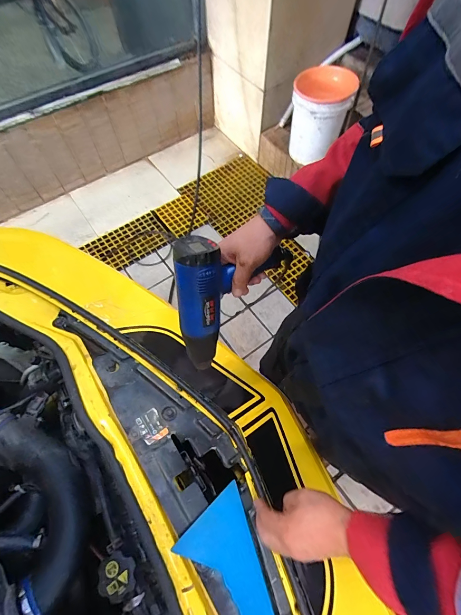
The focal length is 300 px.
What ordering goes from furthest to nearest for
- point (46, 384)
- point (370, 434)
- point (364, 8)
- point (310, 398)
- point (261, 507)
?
1. point (364, 8)
2. point (46, 384)
3. point (261, 507)
4. point (310, 398)
5. point (370, 434)

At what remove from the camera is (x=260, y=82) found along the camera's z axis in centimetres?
164.7

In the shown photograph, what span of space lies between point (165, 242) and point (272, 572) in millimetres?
1661

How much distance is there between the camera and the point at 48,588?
49.0 centimetres

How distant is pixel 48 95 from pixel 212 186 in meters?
1.017

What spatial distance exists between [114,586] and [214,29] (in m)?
2.284

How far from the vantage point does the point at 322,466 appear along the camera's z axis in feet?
2.039

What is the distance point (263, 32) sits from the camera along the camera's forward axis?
145.2 cm

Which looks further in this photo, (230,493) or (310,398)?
(230,493)

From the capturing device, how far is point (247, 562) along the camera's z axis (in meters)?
0.491

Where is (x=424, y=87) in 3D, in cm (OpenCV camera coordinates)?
(13.4, -15.2, 20.6)

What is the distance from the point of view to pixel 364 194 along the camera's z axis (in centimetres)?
24.7

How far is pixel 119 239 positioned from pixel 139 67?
3.100 feet

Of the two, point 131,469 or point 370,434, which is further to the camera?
point 131,469

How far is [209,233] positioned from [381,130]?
168.2 cm

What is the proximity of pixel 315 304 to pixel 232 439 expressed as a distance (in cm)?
39.3

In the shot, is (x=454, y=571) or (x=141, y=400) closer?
(x=454, y=571)

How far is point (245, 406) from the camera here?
617mm

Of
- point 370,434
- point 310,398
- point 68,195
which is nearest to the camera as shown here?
point 370,434

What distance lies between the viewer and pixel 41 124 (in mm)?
1739

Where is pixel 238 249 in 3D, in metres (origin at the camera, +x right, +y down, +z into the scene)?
(0.012, -0.088, 0.453)

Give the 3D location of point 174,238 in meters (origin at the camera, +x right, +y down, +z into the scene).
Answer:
(-0.345, -0.430, 1.848)

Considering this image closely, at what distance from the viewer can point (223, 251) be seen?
46.3 centimetres
